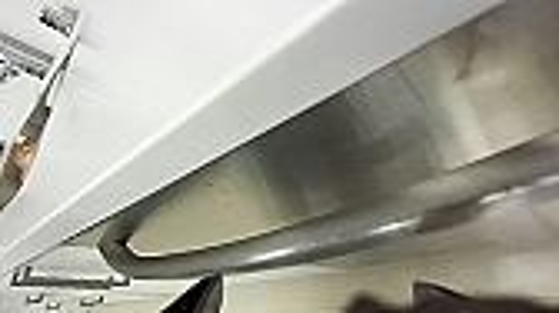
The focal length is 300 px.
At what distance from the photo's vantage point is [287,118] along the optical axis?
0.15 meters

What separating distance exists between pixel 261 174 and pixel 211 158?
0.137 ft

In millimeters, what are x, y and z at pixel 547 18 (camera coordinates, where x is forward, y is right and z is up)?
(112, 101, 52)

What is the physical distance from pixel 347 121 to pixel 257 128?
1.91 inches

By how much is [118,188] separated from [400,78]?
0.20 meters

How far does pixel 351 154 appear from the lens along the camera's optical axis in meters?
0.20

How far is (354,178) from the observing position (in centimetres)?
22.5

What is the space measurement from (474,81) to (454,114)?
2.6 centimetres

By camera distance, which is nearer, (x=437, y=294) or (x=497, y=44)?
(x=437, y=294)

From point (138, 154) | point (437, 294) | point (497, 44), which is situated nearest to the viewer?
point (437, 294)

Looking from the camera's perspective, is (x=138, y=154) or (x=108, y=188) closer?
(x=138, y=154)

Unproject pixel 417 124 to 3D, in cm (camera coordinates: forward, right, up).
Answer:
(17.1, 7.9, 1.8)

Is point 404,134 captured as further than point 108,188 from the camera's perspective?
No

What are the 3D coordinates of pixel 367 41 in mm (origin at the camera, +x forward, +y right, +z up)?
(114, 34, 44)

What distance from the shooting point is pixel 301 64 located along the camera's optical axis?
0.406ft

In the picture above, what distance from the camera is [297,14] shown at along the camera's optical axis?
4.19 inches

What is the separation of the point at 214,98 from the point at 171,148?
0.177 ft

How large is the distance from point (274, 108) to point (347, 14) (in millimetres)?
56

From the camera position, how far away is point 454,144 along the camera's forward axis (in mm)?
189

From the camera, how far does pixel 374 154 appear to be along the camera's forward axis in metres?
0.20

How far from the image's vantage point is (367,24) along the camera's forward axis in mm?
108

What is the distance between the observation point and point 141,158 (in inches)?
7.18

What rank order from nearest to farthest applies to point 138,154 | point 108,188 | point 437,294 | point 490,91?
1. point 437,294
2. point 490,91
3. point 138,154
4. point 108,188
